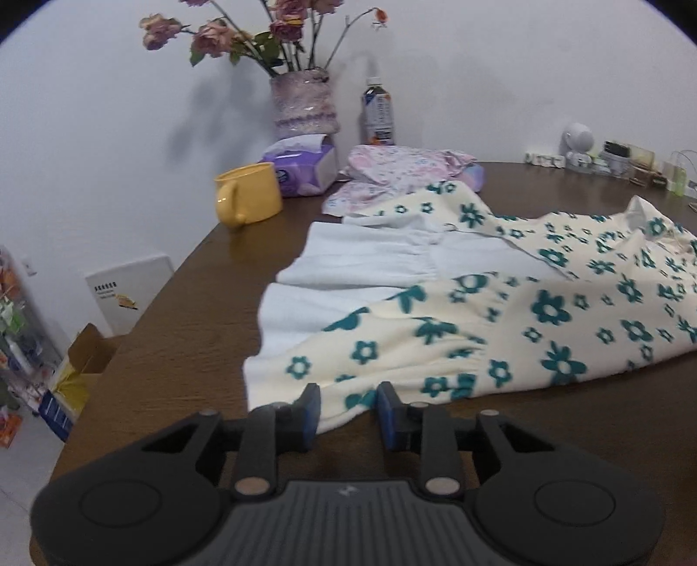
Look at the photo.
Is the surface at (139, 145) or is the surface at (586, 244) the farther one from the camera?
surface at (139, 145)
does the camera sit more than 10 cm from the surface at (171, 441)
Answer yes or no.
No
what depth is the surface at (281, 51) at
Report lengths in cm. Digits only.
46.8
